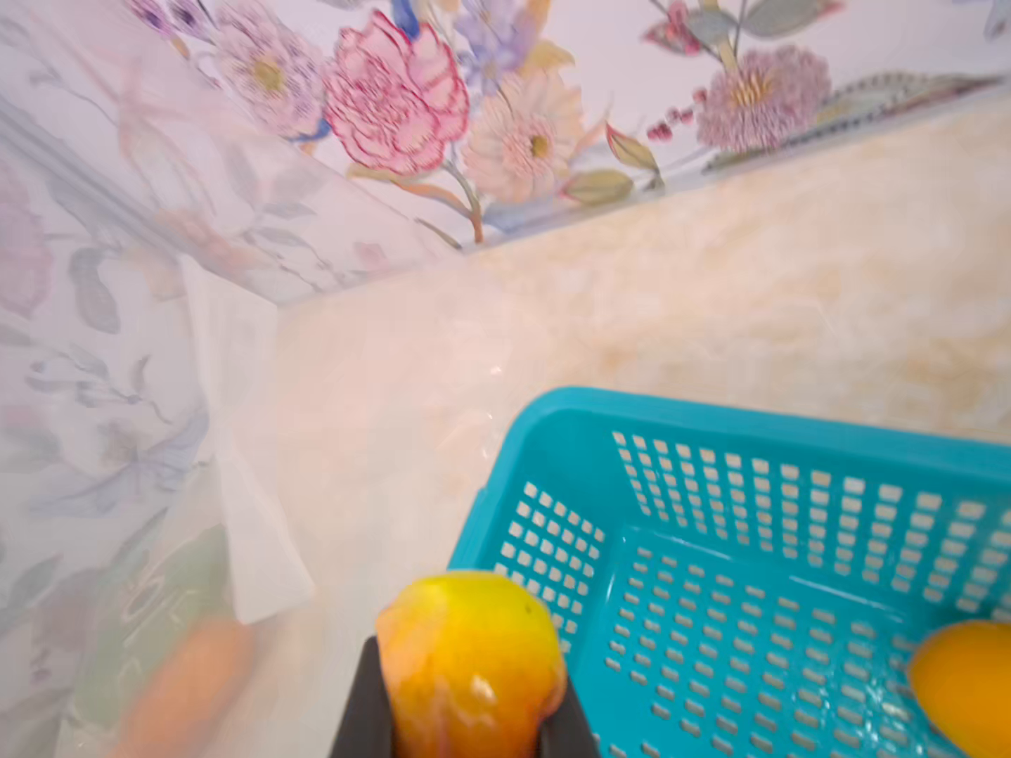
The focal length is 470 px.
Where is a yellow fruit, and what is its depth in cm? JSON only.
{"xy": [471, 657], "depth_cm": 7.0}
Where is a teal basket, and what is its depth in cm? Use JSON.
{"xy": [743, 555], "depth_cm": 25.8}
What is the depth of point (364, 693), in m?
0.068
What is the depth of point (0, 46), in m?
0.459
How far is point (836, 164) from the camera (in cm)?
34.0
